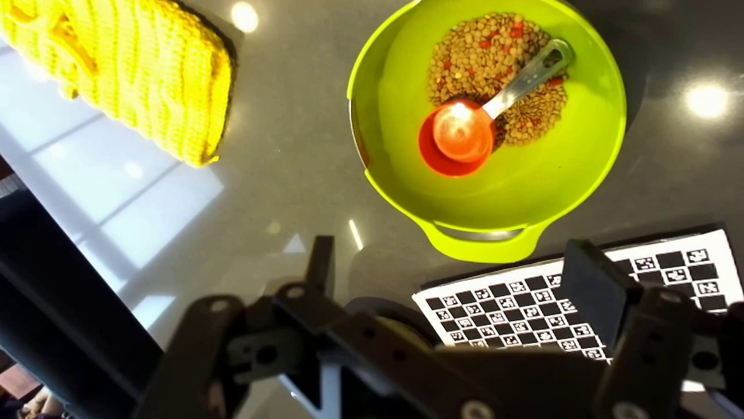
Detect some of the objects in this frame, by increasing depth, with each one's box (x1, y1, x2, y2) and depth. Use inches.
1. green bowl: [348, 0, 626, 263]; 13.8 in
2. red measuring cup: [419, 39, 574, 177]; 14.0 in
3. yellow knitted cloth: [0, 0, 232, 167]; 17.6 in
4. checkerboard calibration board: [413, 230, 744, 362]; 18.5 in

